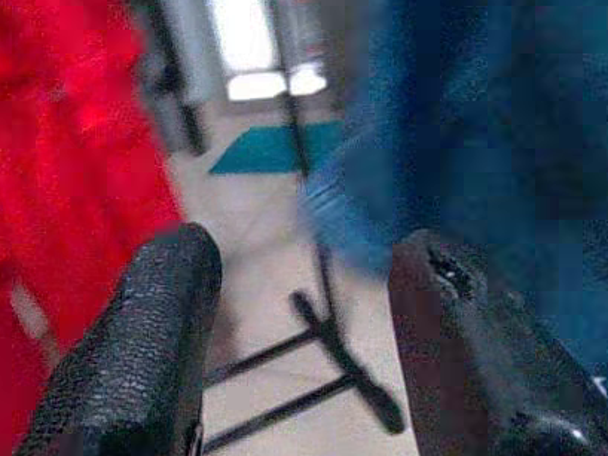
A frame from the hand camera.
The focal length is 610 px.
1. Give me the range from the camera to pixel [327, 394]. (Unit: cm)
~101.3 centimeters
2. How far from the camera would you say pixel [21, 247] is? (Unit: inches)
~25.3 inches
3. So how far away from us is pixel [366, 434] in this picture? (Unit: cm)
~94.1 centimeters
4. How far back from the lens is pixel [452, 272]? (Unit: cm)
~8.3 centimeters
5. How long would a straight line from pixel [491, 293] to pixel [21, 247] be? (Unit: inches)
~26.0 inches
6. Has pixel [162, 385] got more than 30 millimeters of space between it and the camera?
yes
